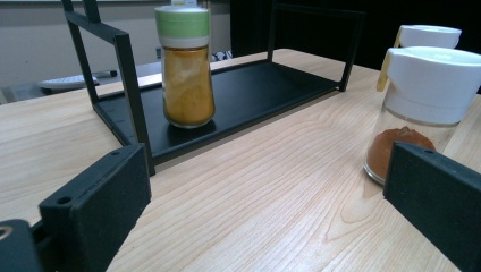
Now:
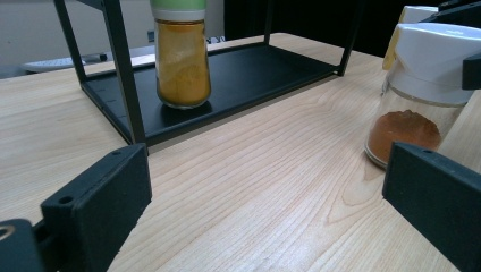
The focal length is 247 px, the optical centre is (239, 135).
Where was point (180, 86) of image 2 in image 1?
[186, 107]
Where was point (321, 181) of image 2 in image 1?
[321, 199]
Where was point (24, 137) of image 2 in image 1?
[40, 157]
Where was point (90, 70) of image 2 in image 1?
[101, 91]
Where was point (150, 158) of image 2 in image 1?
[157, 175]
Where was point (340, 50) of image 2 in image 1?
[342, 65]
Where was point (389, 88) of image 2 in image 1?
[384, 109]
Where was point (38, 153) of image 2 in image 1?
[52, 172]
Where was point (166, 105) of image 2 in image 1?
[172, 125]
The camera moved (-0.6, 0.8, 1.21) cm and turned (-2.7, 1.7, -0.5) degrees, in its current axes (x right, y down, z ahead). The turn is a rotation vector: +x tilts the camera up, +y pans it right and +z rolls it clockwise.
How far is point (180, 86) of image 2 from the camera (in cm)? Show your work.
Match in image 1: (186, 107)
Lens distortion: small
Without the rotation = (186, 107) rotated by (2.7, -1.7, 0.5) degrees = (178, 94)
Disparity in y = 94 - 86 = 8 px, too small to triangulate
Estimated depth ~ 29.0 cm
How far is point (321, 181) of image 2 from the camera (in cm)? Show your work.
Match in image 1: (321, 199)
Lens distortion: small
Without the rotation = (321, 199) rotated by (2.7, -1.7, 0.5) degrees = (312, 187)
Disparity in x = 312 - 321 = -9 px, too small to triangulate
Estimated depth ~ 23.7 cm
